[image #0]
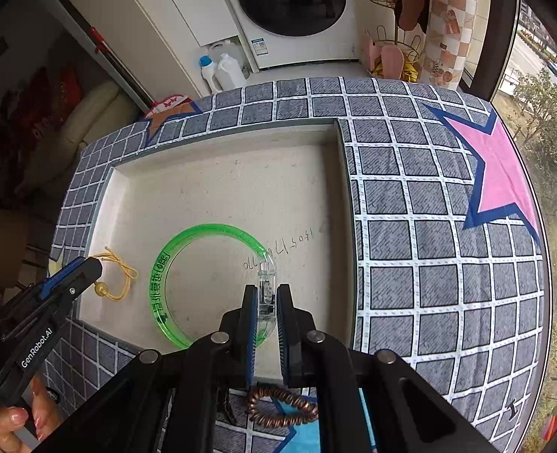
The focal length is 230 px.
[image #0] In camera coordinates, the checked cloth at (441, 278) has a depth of 0.155 m.
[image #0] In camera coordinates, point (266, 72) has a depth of 1.158 m.
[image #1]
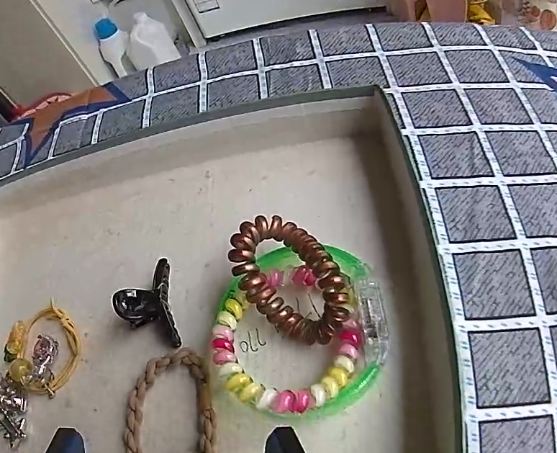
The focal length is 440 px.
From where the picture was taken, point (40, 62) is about 0.988 m away.
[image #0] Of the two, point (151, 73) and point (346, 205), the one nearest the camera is point (346, 205).
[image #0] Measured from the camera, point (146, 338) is 0.191 m away.
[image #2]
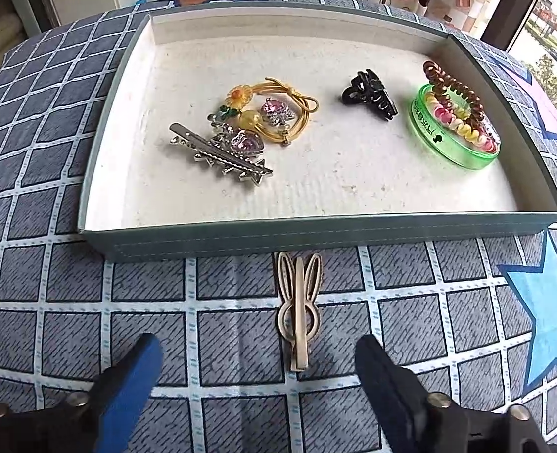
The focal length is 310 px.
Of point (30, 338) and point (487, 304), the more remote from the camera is point (487, 304).
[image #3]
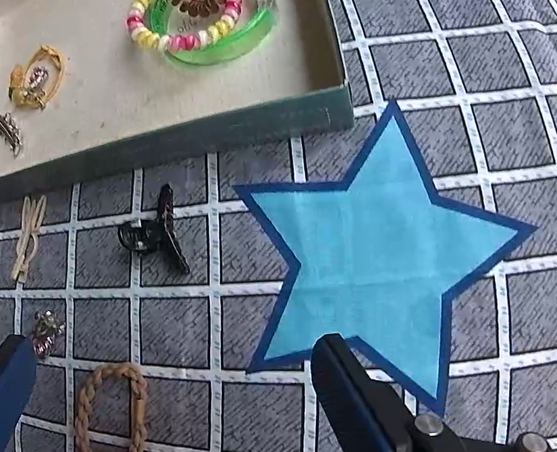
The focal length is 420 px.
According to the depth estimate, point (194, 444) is 0.173 m from the camera.
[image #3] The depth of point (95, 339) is 0.197 m.
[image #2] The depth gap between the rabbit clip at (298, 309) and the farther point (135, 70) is 0.045 m.
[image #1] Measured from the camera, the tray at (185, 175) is 0.265 m away.
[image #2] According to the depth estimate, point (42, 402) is 0.100 m from the camera.
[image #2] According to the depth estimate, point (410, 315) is 0.140 m from the camera.
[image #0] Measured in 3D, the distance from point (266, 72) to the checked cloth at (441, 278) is 1.397 m.
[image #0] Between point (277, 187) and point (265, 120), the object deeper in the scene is point (265, 120).
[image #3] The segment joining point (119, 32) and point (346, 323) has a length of 0.224 m.
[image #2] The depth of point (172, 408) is 0.110 m.
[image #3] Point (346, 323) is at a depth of 0.173 m.
